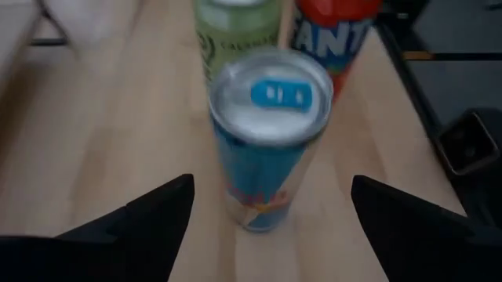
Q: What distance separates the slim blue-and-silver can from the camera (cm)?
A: 9.8 centimetres
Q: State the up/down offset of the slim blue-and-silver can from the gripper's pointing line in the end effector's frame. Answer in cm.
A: up: 2.0 centimetres
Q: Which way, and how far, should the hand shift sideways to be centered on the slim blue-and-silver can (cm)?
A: left: 0.3 centimetres
